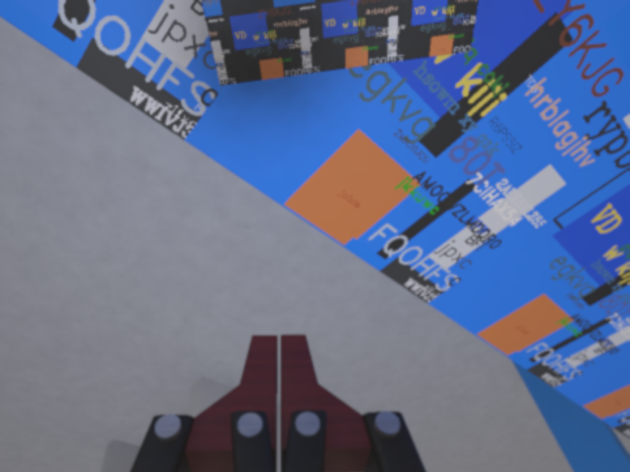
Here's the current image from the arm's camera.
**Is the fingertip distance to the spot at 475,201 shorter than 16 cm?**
no

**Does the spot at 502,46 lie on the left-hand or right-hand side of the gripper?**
right

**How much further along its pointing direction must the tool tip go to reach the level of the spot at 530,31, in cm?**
27.4 cm

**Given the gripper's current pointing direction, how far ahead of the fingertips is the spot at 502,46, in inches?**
10.8 in

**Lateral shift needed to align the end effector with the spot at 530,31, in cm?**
right by 18.6 cm

